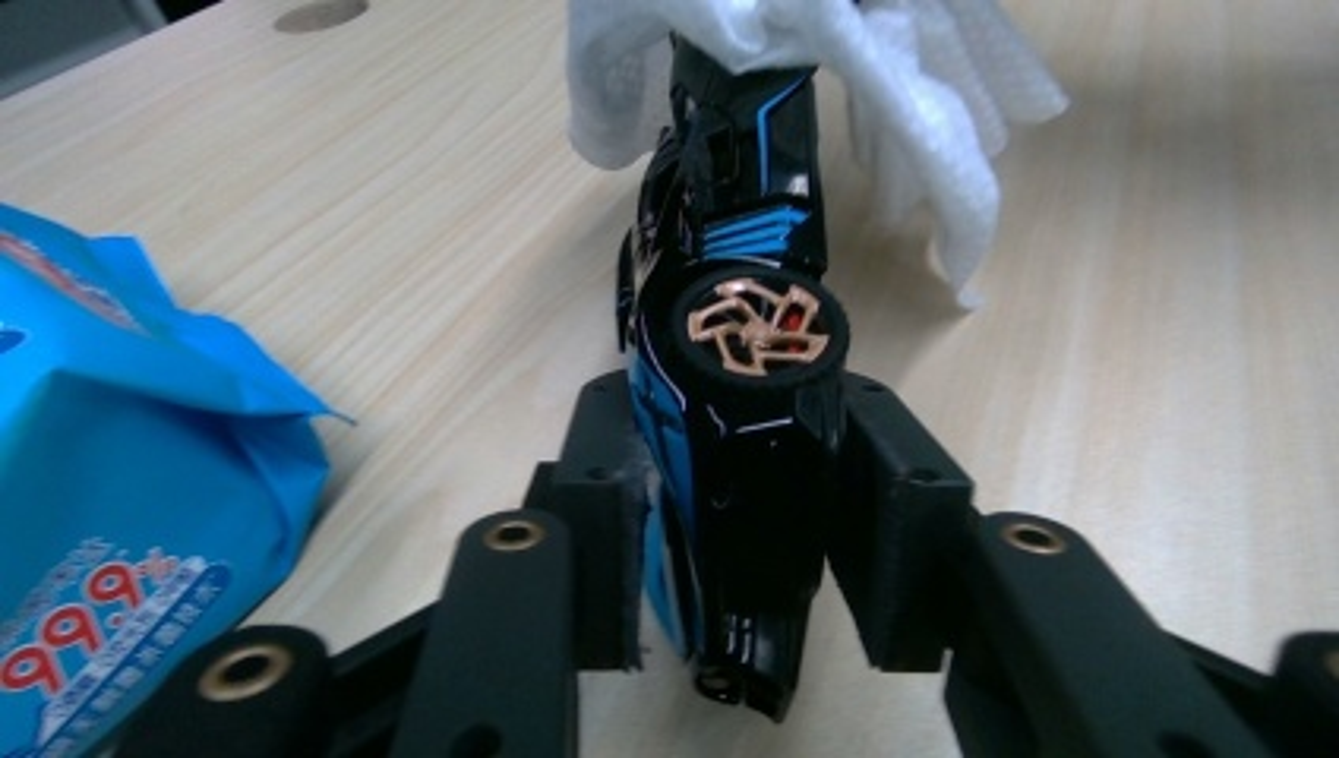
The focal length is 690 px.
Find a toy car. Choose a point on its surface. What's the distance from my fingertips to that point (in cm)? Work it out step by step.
Where the fingertips would meet: at (727, 424), depth ≈ 11.4 cm
Toy car: at (727, 393), depth ≈ 7.8 cm
Forward = object depth − fingertip depth = 7.8 − 11.4 = -3.6 cm
Right of the fingertips ≈ -0.3 cm
Down from the fingertips ≈ -0.6 cm
Straight-line distance = √(forward² + right² + down²) = √((-3.6)² + (-0.3)² + (-0.6)²) = 3.7 cm
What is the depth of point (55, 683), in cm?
10.6
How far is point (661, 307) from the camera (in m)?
0.087
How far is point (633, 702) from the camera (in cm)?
11.7
